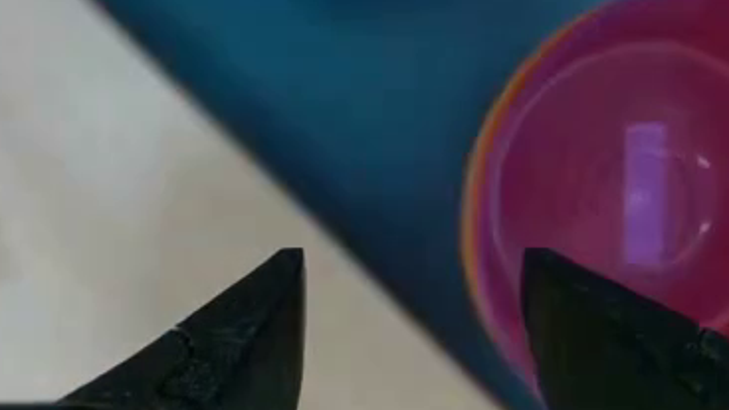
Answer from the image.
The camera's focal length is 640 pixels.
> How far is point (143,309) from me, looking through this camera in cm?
15.9 cm.
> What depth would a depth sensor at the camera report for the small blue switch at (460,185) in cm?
Not visible.
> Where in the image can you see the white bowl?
Can't see any white bowl.
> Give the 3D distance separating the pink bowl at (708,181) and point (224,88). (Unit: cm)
14.5 cm.
